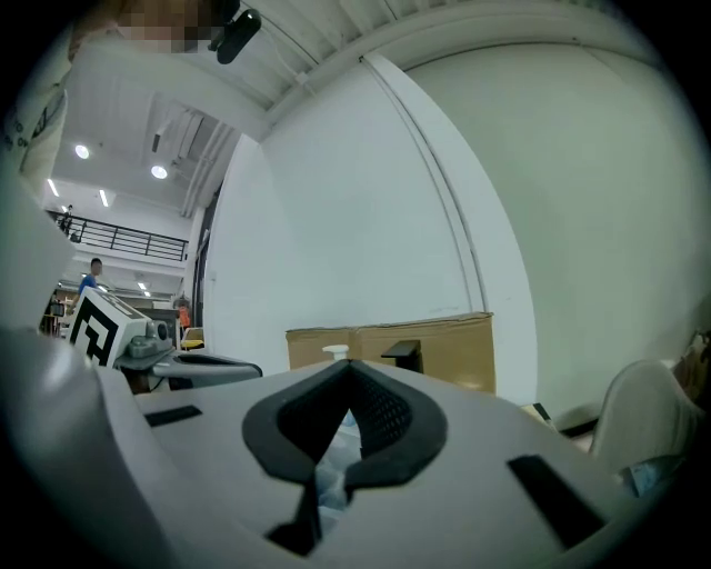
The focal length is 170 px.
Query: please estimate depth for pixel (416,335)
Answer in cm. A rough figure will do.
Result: 33 cm.
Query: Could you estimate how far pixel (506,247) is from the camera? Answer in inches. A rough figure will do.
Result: 10 in.
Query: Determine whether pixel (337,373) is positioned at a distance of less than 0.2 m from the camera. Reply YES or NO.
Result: YES.
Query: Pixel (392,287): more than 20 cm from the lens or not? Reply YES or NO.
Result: YES.
